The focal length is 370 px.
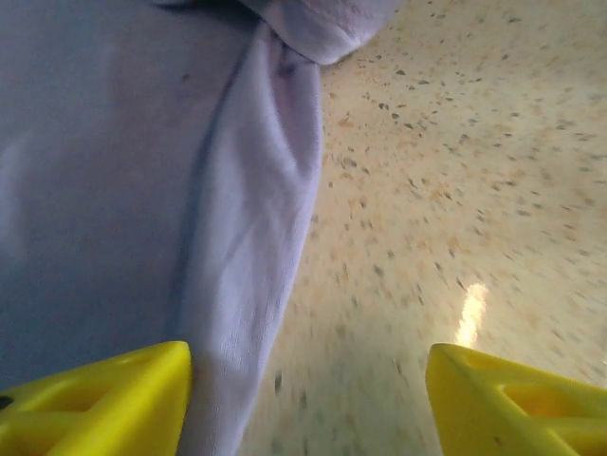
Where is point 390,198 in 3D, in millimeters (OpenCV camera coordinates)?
(31, -10, 132)

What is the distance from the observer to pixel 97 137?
0.441 feet

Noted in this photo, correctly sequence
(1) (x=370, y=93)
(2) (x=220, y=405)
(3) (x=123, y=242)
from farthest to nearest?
(1) (x=370, y=93) → (3) (x=123, y=242) → (2) (x=220, y=405)

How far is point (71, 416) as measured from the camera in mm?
60

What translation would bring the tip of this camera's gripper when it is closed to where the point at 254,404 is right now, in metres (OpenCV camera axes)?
(-0.016, 0.019, 0.017)

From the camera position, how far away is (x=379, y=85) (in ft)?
0.481

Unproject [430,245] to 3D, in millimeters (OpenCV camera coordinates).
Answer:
(44, 6, 127)

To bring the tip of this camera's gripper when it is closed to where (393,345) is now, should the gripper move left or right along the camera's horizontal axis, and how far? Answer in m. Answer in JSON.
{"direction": "right", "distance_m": 0.027}

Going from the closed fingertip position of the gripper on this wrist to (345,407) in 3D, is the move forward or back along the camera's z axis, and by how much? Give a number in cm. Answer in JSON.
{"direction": "forward", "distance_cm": 1.8}

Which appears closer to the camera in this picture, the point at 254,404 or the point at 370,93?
the point at 254,404

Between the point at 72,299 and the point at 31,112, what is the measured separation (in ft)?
0.243

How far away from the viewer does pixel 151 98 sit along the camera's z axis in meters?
0.140

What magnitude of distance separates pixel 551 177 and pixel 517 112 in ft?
0.095

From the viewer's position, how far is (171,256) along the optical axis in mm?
120

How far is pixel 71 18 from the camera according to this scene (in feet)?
0.491

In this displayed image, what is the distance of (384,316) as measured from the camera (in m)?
0.119

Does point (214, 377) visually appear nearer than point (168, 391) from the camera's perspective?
No

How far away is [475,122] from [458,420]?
0.111 metres

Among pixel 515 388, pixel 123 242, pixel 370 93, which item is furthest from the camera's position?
pixel 370 93

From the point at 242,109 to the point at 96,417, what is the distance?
0.105 m

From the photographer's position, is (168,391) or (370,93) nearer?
(168,391)

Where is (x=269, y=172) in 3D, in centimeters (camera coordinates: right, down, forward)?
(-1.1, -1.9, 12.6)

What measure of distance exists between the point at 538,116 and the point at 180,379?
15.7 cm

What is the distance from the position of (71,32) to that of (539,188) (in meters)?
0.193

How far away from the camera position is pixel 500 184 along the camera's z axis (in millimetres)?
135

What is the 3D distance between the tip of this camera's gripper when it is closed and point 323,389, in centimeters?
2.5

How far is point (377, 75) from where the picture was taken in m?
0.148
